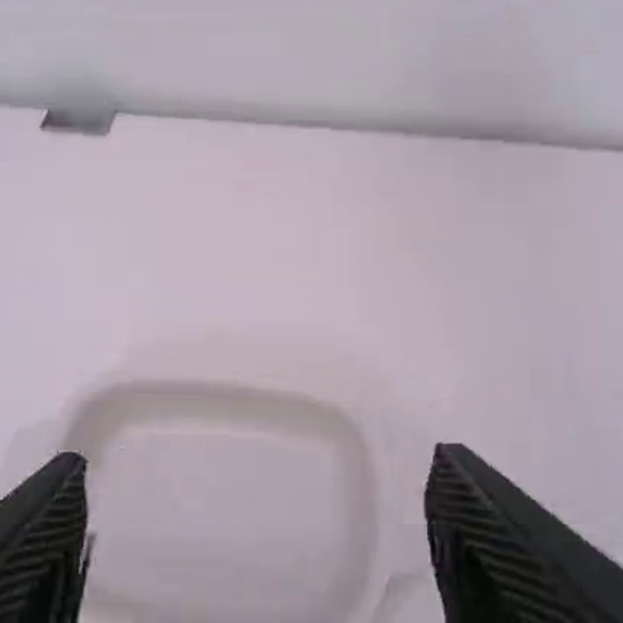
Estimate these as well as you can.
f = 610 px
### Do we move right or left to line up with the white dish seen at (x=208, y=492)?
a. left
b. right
a

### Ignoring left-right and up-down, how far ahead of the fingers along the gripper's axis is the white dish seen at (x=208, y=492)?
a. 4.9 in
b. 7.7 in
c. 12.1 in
b

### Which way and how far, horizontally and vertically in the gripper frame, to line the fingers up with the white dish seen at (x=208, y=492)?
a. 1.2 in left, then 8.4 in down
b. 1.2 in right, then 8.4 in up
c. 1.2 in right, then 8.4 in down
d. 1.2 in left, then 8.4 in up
a

